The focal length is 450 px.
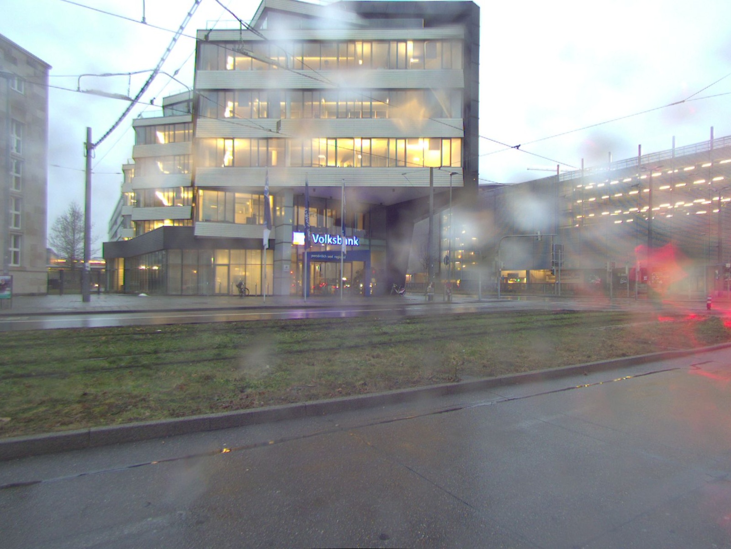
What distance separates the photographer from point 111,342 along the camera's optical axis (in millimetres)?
9262

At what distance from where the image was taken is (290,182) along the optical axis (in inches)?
1372

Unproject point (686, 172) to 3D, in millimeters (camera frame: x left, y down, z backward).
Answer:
(-51954, -15853, -73389)

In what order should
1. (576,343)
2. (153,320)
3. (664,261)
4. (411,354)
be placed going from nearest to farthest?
(411,354) < (576,343) < (153,320) < (664,261)

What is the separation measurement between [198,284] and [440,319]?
2818 centimetres

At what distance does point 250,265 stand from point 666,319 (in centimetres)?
3026

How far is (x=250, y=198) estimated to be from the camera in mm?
36857

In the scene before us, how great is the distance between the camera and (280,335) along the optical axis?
34.4ft

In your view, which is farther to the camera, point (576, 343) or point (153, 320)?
point (153, 320)

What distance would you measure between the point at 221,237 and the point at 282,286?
22.4 feet

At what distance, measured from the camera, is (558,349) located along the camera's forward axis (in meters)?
8.71

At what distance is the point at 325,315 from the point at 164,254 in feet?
86.3

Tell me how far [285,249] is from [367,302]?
1345 cm

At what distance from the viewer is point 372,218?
45.8m

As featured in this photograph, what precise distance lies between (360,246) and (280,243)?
23.2ft

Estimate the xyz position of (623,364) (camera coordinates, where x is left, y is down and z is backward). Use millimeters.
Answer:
(-4577, 1544, -8025)

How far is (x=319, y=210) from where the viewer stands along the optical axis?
44.4 metres

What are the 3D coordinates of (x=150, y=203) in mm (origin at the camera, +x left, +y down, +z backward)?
(25722, -8118, -53623)

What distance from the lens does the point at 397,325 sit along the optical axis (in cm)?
1338

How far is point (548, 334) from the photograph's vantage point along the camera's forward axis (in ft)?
37.1

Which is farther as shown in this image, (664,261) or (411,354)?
(664,261)

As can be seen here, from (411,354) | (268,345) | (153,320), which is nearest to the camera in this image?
(411,354)

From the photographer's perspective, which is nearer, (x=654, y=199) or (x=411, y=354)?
(x=411, y=354)
